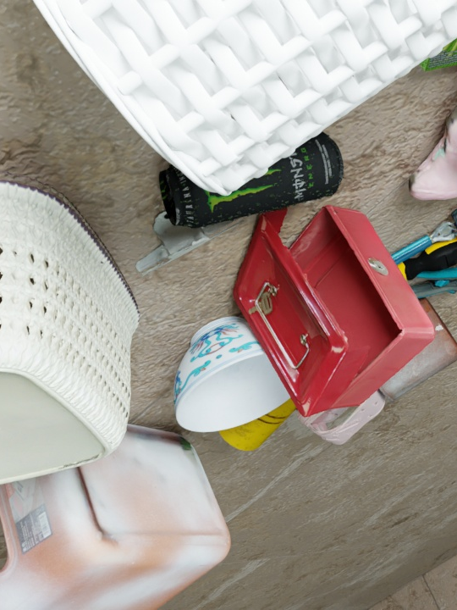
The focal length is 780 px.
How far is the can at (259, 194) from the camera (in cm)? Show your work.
Opposite edges: (162, 202), (343, 161)
True size parallel to the image plane ≈ 14.2 cm
Size in the image = √((343 − 162)² + (202 − 161)²) = 186 px
Distance = focal length × true size ÷ size in the image = 780 × 14.2 ÷ 186 = 59.5 cm
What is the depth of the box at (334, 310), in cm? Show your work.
Opposite edges: (262, 214), (370, 396)
True size parallel to the image plane ≈ 19.3 cm
Size in the image = √((370 − 262)² + (396 − 214)²) = 212 px
Distance = focal length × true size ÷ size in the image = 780 × 19.3 ÷ 212 = 71.0 cm
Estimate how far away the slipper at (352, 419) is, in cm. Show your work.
Opposite edges: (308, 428), (386, 401)
True size parallel to the image plane ≈ 10.1 cm
Size in the image = √((386 − 308)² + (428 − 401)²) = 83 px
Distance = focal length × true size ÷ size in the image = 780 × 10.1 ÷ 83 = 94.9 cm
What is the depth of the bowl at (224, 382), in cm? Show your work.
Opposite edges: (176, 419), (271, 364)
True size parallel to the image plane ≈ 11.3 cm
Size in the image = √((271 − 176)² + (419 − 364)²) = 110 px
Distance = focal length × true size ÷ size in the image = 780 × 11.3 ÷ 110 = 80.1 cm
